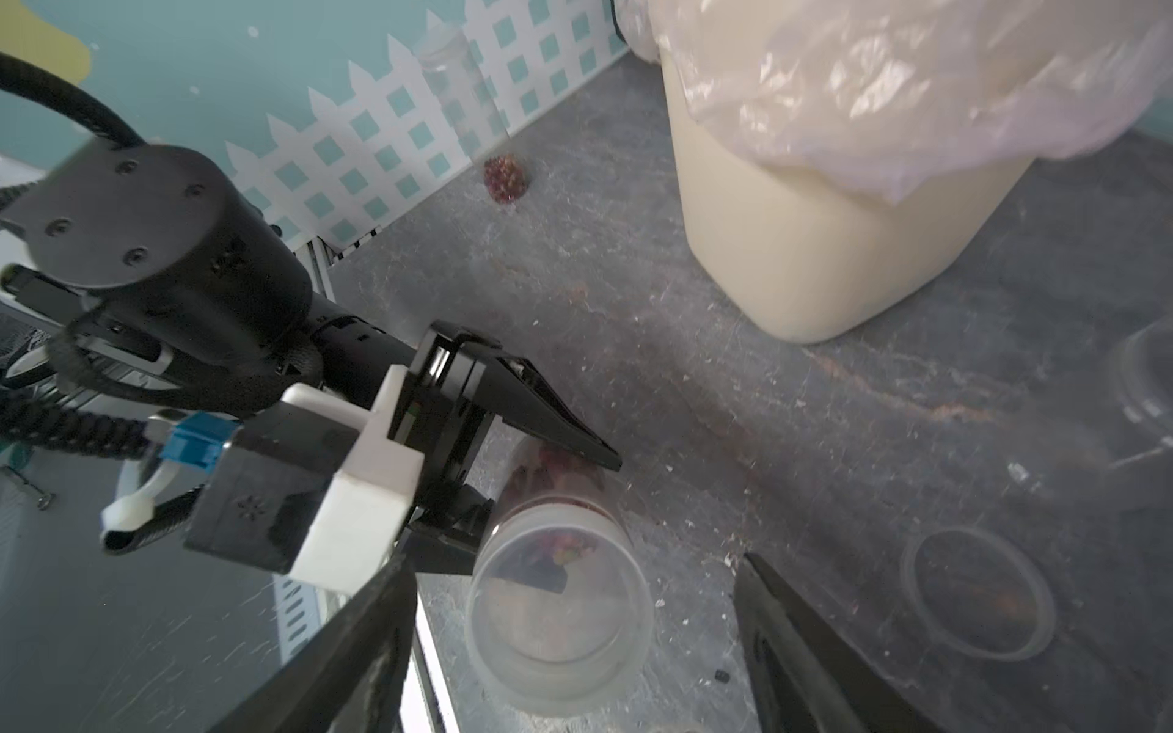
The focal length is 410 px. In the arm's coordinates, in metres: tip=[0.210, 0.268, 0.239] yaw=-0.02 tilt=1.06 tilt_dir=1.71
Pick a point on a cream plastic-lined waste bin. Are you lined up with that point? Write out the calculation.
Cream plastic-lined waste bin: pixel (826, 221)
Going straight down, the gripper lands at: (608, 600)
Offset right in the image ≈ 0.117 m
Offset up in the image ≈ 0.171 m
Image right, in the arm's axes = (cos(yaw), sin(yaw)) = (cos(-0.02), sin(-0.02)) = (1.000, -0.020)
Image up, in the arm's axes = (-sin(yaw), cos(yaw)) = (0.020, 1.000)
Move = offset right · image right + offset up · image up = 0.117 · (1.000, -0.020) + 0.171 · (0.020, 1.000) = (0.120, 0.169) m
New position = tip + move = (0.210, 0.268) + (0.120, 0.169) = (0.330, 0.437) m
Distance to move = √(0.120² + 0.169²) = 0.207 m
Lined up (within 0.02 m)? 0.207 ≥ 0.02, so no
